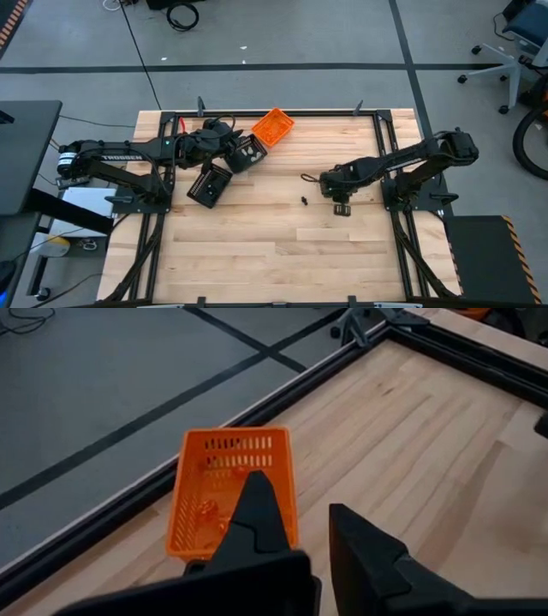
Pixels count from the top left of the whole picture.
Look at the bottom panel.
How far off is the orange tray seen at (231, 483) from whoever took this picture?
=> Approximately 0.447 meters
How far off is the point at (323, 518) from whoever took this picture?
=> Approximately 0.415 meters
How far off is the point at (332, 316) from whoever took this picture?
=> Approximately 2.525 meters
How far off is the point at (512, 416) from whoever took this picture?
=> Approximately 0.527 meters
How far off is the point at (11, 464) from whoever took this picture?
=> Approximately 1.637 meters
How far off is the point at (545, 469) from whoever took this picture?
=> Approximately 0.458 meters
